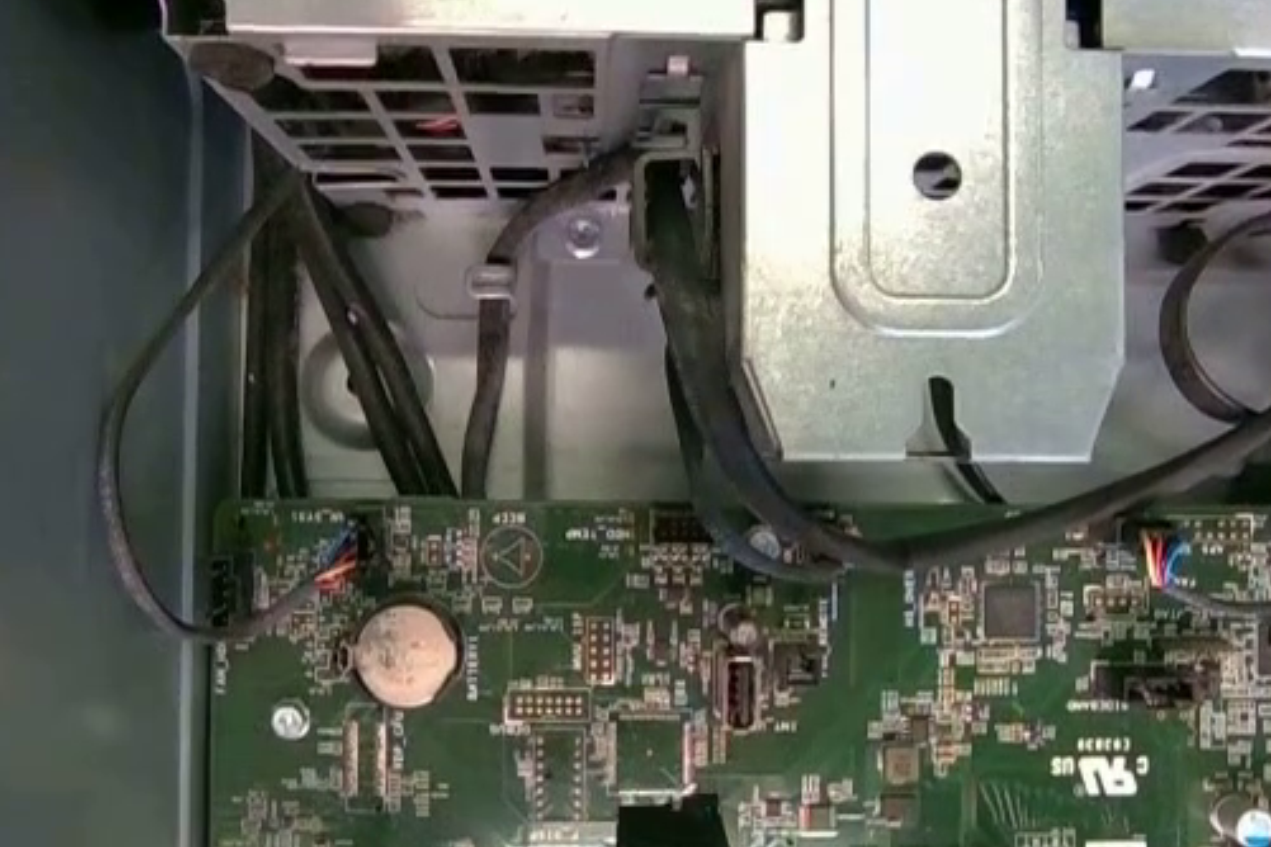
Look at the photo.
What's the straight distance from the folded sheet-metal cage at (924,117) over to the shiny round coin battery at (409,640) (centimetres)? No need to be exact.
Roughly 13 cm in a straight line.
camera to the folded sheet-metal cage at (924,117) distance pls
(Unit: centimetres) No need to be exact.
Estimated at 12 cm.
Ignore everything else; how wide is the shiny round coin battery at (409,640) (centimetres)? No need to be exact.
roughly 2 cm
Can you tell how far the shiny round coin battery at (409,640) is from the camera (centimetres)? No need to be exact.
Depth: 20 cm.
